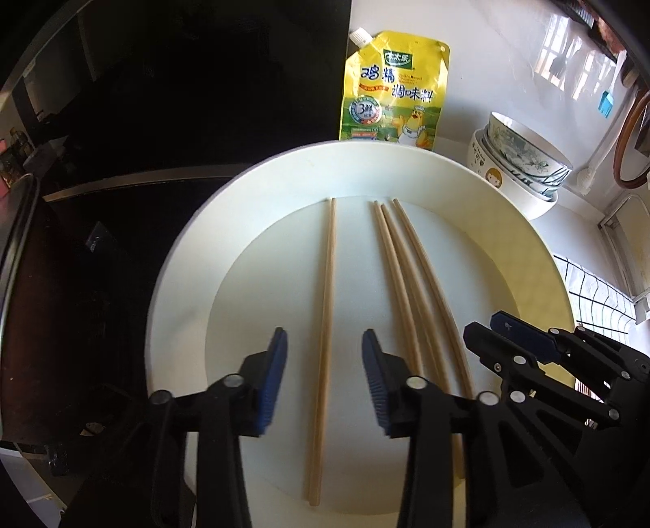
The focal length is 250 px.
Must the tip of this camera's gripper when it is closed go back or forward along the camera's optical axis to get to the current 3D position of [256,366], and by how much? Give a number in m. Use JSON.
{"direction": "back", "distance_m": 0.041}

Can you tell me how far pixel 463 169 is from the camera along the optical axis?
167mm

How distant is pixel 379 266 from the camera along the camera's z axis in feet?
0.594

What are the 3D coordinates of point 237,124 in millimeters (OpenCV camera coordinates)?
(-86, -147, 206)

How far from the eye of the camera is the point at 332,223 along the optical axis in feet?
0.639

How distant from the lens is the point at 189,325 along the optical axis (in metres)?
0.131

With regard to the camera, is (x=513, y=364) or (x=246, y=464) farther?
(x=246, y=464)

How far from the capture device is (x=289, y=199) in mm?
188

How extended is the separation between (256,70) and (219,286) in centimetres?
18.4

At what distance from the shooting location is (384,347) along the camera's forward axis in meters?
0.155

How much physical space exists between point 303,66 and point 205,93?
9.6 centimetres

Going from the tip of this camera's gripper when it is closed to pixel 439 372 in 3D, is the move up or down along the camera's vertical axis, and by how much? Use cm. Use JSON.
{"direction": "down", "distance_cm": 3.3}

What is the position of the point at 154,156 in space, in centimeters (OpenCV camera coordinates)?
(-21.1, -14.4, 23.2)

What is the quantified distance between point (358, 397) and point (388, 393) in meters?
0.074

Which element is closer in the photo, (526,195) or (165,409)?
(165,409)

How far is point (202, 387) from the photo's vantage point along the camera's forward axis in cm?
13.1

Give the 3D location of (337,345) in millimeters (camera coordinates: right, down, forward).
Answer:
(9, 46, 155)

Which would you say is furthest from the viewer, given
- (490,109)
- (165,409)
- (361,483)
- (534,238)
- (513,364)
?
(490,109)

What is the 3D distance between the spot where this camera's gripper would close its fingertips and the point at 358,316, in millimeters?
41

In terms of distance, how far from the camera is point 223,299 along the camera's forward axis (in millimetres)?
164

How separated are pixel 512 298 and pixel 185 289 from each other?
25.3 centimetres

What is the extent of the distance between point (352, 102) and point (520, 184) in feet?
0.640

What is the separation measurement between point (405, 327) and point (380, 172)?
12.4 cm

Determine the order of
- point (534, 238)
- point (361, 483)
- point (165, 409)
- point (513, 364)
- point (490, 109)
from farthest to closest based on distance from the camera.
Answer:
1. point (490, 109)
2. point (534, 238)
3. point (361, 483)
4. point (513, 364)
5. point (165, 409)

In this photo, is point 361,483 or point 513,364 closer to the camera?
point 513,364

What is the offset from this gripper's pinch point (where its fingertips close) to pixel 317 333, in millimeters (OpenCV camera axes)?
(-4, 4, 27)

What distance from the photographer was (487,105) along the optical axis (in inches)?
8.24
